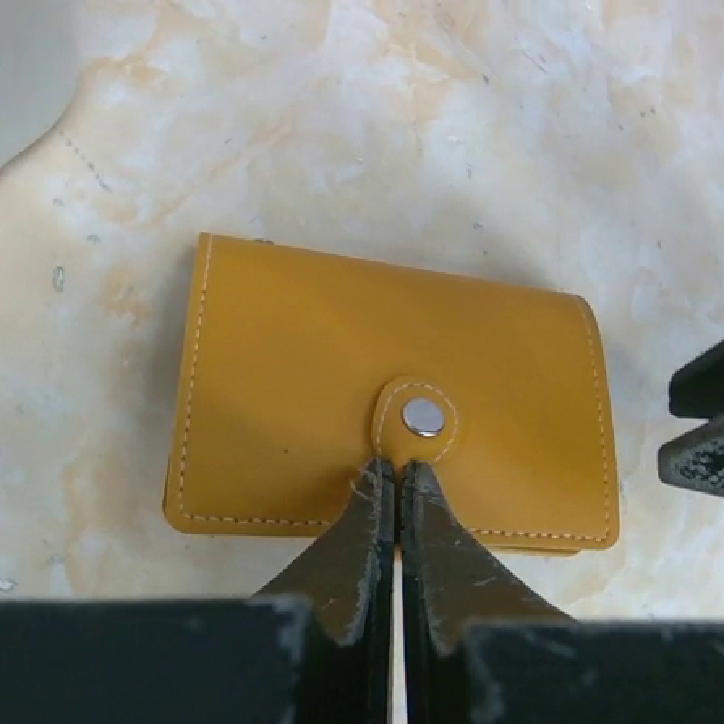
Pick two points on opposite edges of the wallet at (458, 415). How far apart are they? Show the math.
Physical span ≈ 10.3 cm
Edge pixels: (180, 381), (613, 434)
Span in pixels = √((613 − 180)² + (434 − 381)²) = 436 px
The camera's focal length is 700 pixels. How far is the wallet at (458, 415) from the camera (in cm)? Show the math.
Depth = focal length × physical span ÷ span in pixels = 700 × 10.3 ÷ 436 = 16.5 cm
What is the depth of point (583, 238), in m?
0.231
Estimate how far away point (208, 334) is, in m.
0.154
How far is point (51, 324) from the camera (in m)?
0.166
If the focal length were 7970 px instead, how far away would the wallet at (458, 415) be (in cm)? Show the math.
Depth = focal length × physical span ÷ span in pixels = 7970 × 10.3 ÷ 436 = 188.3 cm
